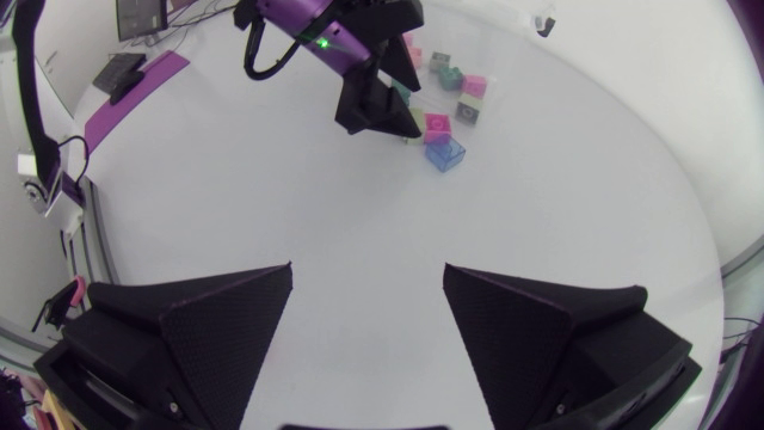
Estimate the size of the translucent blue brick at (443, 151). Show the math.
Physical span ≈ 3.5 cm
Opposite edges: (433, 141), (456, 164)
Span in pixels = sqrt((456 - 433)^2 + (164 - 141)^2) = 33 px
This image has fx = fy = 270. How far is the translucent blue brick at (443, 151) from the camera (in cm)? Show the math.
Distance = focal length * physical span / span in pixels = 270 * 3.5 / 33 = 28.6 cm
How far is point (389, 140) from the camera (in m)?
0.319
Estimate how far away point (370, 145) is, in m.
0.316
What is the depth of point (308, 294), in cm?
22.9
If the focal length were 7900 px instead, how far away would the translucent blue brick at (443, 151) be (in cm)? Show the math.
Distance = focal length * physical span / span in pixels = 7900 * 3.5 / 33 = 837.9 cm
